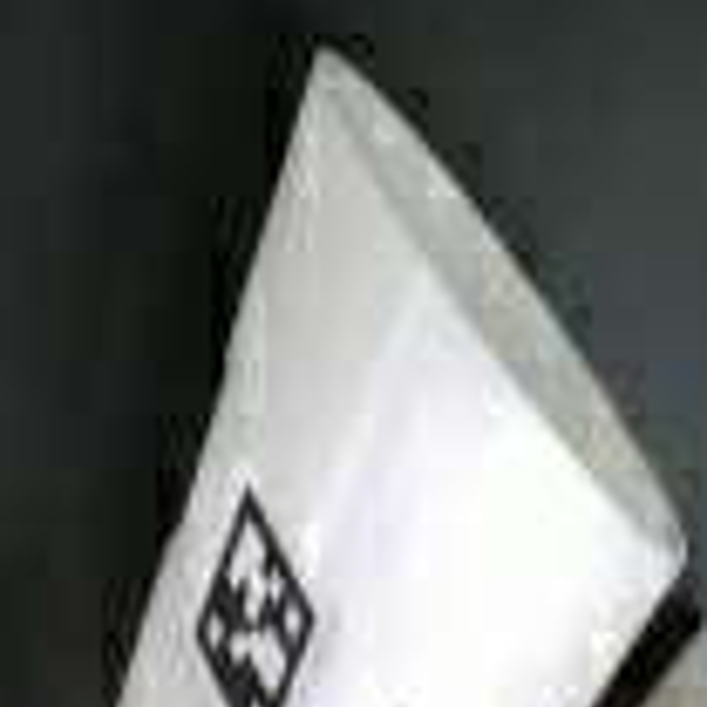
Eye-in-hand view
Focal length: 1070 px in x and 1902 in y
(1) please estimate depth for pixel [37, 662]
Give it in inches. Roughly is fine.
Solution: I'd estimate 10in.
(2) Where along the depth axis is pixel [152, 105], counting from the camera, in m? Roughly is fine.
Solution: It's roughly 0.23m from the lens.
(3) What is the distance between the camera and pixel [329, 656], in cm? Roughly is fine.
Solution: Roughly 18cm.
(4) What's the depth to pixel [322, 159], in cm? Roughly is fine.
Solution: About 18cm from the camera.
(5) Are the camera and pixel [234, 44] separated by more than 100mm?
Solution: Yes
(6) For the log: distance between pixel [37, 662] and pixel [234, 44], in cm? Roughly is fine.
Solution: Roughly 9cm in a straight line.
